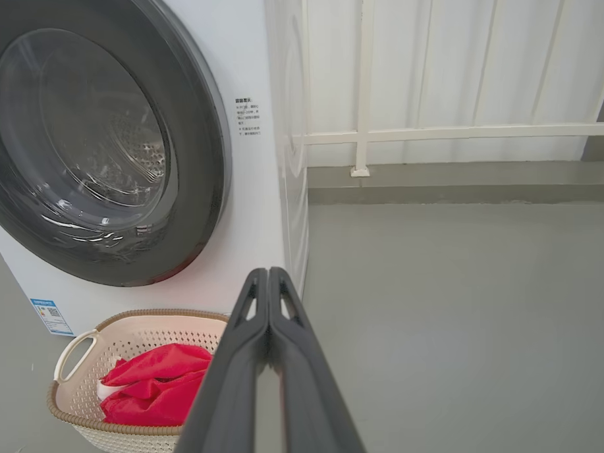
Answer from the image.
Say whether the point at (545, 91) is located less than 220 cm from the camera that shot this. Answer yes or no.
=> Yes.
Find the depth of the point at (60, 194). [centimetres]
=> Maybe 55.8 cm.
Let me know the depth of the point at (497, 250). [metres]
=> Depth: 1.054 m.
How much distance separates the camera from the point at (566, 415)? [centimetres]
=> 57.7 cm or so.
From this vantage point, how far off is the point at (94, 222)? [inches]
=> About 22.1 in.
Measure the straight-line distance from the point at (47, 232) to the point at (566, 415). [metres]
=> Just about 0.982 m.
